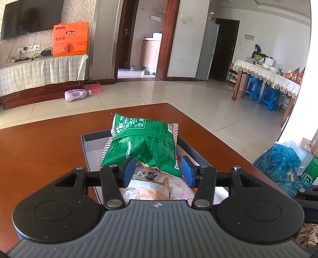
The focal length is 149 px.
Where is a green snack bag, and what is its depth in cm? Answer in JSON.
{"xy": [141, 144], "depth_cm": 19.2}
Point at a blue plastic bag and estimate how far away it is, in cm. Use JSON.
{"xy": [282, 165], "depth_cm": 58.3}
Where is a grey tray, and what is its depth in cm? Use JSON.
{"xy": [90, 145], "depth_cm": 22.7}
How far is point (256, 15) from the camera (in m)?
2.616
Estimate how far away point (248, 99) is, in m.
2.766
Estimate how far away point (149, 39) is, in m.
2.972
